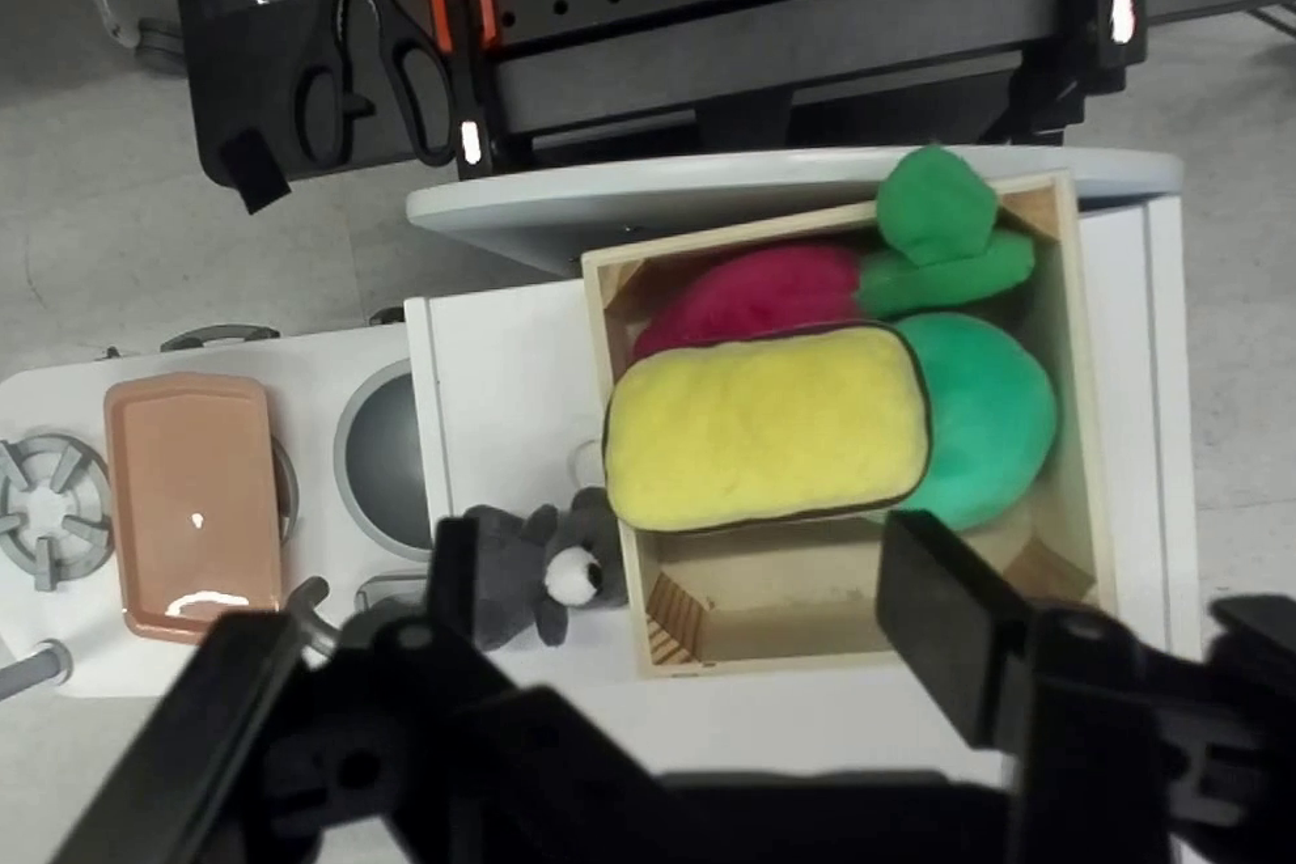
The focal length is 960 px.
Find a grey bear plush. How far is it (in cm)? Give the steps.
Position in the image: (547, 564)
Opposite edges: (535, 510), (553, 645)
Span in pixels = √((553 - 535)² + (645 - 510)²) = 136 px
True span ≈ 4.8 cm
Distance = focal length · true span / span in pixels = 960 · 4.8 / 136 = 33.9 cm
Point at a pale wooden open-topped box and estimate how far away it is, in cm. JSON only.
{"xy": [750, 593], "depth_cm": 34.7}
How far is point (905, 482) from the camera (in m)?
0.24
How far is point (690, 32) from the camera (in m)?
0.45
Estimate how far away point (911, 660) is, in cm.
15.6
